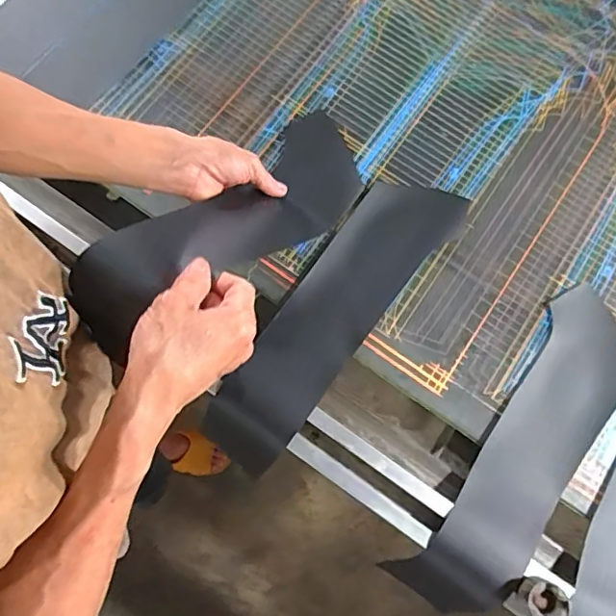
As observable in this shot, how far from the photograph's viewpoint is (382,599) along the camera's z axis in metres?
1.207

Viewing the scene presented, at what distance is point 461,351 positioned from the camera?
59.9 centimetres

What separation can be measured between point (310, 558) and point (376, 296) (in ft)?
2.793

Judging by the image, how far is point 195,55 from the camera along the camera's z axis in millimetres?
677

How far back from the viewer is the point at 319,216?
0.624m

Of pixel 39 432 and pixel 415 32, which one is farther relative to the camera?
pixel 415 32

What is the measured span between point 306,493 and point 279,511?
0.243 feet

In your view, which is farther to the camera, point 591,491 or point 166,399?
point 591,491

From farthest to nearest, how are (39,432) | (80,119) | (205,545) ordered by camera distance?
(205,545) > (80,119) > (39,432)

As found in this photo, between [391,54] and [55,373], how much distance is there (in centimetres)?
56.1

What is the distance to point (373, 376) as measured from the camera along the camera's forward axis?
1.941 ft

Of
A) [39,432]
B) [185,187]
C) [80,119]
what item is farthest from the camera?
[185,187]

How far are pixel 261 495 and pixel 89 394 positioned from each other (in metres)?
0.913

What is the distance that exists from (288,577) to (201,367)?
1022 millimetres

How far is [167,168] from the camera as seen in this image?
1.677ft

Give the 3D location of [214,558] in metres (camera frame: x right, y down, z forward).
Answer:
(-0.209, 0.558, 1.204)

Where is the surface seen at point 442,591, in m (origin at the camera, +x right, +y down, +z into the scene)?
(0.139, 0.293, 0.559)

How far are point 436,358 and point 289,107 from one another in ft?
1.144

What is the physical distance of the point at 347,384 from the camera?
58.6 centimetres

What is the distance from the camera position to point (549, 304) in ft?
2.010

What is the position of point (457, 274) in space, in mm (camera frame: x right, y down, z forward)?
(174, -39, 629)

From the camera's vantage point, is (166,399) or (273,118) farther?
(273,118)

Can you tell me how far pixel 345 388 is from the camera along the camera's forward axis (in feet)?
1.917
